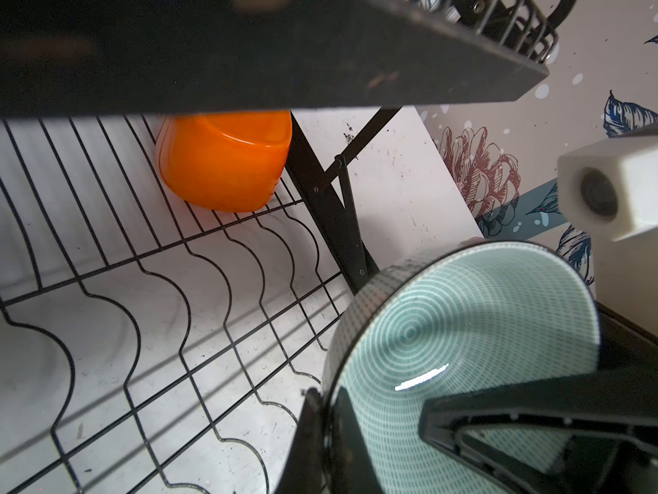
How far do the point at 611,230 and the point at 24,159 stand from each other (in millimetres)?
331

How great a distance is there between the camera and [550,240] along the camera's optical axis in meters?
0.590

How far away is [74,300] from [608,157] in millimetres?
279

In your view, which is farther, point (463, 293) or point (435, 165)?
point (435, 165)

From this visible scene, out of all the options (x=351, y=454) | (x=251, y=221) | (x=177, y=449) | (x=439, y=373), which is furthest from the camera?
(x=251, y=221)

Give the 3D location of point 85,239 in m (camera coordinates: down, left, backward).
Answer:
(-0.005, 0.167, -0.188)

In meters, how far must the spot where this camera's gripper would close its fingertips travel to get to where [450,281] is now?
0.073

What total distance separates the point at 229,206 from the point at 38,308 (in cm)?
13.8

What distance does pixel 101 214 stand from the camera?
199 millimetres

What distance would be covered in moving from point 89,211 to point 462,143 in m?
0.718

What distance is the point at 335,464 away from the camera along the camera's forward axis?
0.217 feet

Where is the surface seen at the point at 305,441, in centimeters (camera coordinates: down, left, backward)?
(4.6, 0.6, -7.1)

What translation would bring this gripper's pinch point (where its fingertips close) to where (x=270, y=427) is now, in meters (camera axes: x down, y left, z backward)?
(0.089, 0.046, -0.134)

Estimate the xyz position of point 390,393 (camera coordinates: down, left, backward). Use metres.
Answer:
(0.067, -0.030, -0.138)

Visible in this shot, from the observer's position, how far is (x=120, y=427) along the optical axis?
0.177 m

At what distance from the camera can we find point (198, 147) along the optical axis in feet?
0.654

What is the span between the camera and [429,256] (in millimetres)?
101

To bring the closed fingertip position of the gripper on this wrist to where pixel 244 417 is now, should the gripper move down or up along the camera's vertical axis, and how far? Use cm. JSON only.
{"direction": "down", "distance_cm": 7.6}

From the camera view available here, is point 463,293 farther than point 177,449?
No

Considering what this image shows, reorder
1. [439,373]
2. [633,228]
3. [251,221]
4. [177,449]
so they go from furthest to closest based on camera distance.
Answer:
[251,221] → [177,449] → [439,373] → [633,228]

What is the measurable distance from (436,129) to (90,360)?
76.7 centimetres

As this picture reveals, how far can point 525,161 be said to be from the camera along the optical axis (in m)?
0.586

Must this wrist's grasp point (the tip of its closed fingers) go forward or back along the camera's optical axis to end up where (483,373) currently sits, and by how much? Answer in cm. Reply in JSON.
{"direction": "forward", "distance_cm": 4.7}

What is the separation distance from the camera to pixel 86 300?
0.578ft

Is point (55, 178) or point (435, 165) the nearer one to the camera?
point (55, 178)

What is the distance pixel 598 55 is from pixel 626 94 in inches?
3.07

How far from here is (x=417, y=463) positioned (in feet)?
0.426
